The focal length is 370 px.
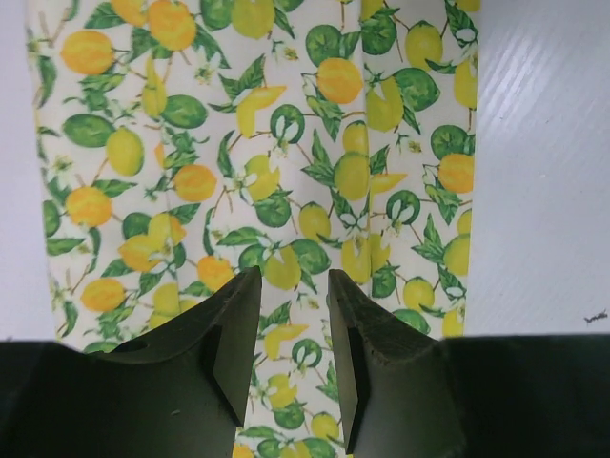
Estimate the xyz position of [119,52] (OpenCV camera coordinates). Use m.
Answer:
(-0.095, -0.092, 0.187)

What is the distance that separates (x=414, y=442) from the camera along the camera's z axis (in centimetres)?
4.9

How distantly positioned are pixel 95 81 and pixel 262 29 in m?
0.09

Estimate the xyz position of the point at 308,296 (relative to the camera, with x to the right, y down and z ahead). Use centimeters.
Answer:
(0.0, 3.5, 21.2)

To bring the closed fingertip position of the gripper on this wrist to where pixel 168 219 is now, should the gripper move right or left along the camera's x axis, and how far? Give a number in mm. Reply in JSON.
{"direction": "left", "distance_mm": 73}

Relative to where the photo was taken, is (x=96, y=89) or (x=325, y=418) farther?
(x=325, y=418)

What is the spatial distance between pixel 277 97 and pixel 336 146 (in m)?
0.04

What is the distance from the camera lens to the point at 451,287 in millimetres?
210

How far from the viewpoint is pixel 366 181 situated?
7.14 inches

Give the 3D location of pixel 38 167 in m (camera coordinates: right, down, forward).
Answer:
(-0.155, -0.039, 0.213)

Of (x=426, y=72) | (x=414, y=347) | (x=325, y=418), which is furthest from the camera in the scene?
(x=325, y=418)

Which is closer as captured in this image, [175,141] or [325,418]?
[175,141]

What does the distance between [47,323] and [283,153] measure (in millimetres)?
198

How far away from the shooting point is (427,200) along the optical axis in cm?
19.9

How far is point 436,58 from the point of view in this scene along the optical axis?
0.18 metres

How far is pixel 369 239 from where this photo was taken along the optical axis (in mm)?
195

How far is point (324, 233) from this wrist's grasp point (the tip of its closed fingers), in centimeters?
5.4

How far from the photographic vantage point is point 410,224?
20.4 centimetres

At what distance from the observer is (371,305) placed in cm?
10.0

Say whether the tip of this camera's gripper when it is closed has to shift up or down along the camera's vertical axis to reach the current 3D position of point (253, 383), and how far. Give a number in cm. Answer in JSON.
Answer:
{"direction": "down", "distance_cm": 7.6}

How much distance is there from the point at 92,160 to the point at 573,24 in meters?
0.25

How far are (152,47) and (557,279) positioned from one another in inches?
9.80

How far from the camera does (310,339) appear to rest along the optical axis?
219 mm

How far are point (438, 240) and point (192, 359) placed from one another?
0.541 feet

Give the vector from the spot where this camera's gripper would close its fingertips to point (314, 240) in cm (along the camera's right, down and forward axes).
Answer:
(0.9, -1.3, 5.3)

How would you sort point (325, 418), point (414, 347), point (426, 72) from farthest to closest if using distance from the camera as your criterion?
point (325, 418) > point (426, 72) > point (414, 347)

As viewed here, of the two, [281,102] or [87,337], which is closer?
[281,102]
